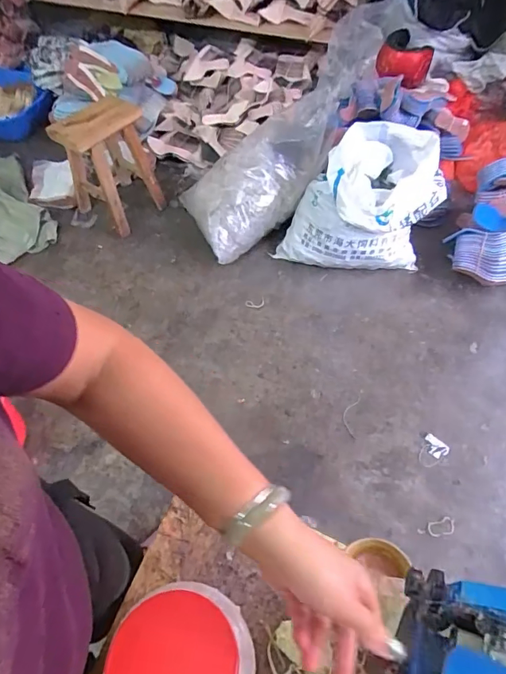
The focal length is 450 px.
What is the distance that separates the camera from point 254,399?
1.518 meters

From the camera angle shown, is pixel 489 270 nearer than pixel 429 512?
No

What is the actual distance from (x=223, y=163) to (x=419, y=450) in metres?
1.340

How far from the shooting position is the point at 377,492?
1.323 m

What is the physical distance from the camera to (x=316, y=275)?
181.2 cm

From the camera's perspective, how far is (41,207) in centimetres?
208.2

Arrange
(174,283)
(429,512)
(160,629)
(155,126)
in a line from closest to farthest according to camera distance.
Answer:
(160,629) < (429,512) < (174,283) < (155,126)

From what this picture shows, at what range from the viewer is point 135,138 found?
6.082 feet

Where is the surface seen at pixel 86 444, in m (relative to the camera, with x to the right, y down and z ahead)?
(-0.529, 0.342, 1.425)

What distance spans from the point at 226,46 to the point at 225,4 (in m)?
0.187

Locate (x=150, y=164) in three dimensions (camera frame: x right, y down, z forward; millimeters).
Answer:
(-464, -784, 2029)

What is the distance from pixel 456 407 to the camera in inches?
58.40

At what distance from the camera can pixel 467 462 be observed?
1.370m

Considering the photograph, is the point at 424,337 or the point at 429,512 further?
the point at 424,337

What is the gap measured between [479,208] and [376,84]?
683 millimetres

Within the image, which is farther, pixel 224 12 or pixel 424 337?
pixel 224 12

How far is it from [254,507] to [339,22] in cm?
239.4

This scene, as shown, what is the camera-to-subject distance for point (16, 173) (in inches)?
88.14

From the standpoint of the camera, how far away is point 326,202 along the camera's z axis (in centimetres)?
166.7

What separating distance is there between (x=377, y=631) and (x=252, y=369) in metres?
1.232

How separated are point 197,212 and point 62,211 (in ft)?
2.154

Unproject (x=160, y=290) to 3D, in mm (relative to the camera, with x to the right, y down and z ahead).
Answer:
(-379, -190, 1844)

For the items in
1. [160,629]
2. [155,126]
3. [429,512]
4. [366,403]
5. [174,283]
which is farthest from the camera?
[155,126]
